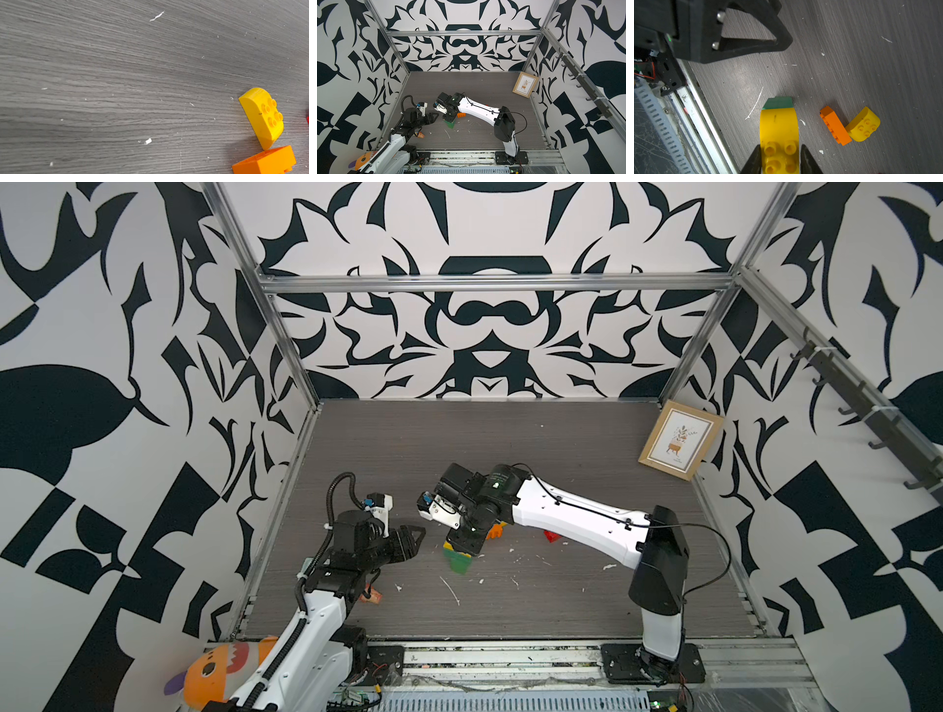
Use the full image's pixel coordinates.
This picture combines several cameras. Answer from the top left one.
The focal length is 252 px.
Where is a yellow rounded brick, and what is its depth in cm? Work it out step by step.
Pixel: (262, 117)
Edge pixels: (250, 123), (277, 110)
Span in the image = √((277 − 250)² + (123 − 110)²) = 30 px
Actual span ≈ 3.5 cm
Depth = focal length × actual span ÷ span in the image = 252 × 3.5 ÷ 30 = 29.4 cm
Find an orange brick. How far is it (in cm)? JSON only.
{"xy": [263, 165], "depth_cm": 22.8}
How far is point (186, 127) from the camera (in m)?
0.23
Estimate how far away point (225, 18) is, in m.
0.31
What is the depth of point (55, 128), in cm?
16.3
